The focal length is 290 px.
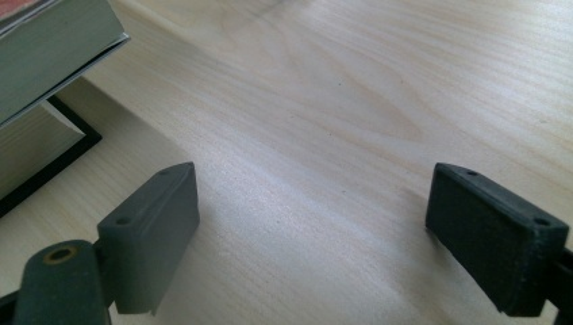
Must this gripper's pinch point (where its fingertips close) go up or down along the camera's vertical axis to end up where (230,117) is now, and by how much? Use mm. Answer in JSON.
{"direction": "up", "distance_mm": 25}

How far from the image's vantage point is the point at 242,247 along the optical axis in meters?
0.098

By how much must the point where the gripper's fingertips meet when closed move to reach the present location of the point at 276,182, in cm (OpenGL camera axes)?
(-1.2, -0.1, 0.3)

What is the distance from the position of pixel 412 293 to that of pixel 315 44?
115 mm

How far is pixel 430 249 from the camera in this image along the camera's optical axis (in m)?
0.097

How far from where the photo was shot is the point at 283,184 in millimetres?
109

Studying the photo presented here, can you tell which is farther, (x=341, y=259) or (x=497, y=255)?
(x=341, y=259)

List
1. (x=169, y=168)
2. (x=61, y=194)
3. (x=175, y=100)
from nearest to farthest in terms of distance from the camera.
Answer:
(x=169, y=168), (x=61, y=194), (x=175, y=100)

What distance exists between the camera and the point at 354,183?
10.9 centimetres

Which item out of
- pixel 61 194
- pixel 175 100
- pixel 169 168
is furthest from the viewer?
pixel 175 100

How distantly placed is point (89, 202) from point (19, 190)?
0.027 m

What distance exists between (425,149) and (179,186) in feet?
0.303

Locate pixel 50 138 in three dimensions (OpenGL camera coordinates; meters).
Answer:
(-0.087, 0.009, -0.108)

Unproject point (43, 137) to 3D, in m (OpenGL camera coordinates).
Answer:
(-0.087, 0.009, -0.105)

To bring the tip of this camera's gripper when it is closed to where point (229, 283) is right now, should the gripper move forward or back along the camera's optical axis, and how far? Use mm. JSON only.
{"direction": "back", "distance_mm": 20}

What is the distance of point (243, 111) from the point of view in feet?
0.410

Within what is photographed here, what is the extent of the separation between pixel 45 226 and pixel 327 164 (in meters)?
0.103

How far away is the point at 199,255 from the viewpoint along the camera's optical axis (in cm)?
9.7

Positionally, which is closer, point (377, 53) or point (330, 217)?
point (330, 217)

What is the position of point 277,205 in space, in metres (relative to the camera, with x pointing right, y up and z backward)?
(-0.003, -0.015, -0.105)

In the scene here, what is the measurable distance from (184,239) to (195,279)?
2.1 cm

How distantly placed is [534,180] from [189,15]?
0.572 ft

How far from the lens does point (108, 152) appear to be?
4.57 inches

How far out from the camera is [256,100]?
0.128m

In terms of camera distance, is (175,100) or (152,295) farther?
(175,100)

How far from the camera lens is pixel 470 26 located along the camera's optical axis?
0.151 meters

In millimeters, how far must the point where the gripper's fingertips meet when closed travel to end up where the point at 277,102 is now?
38
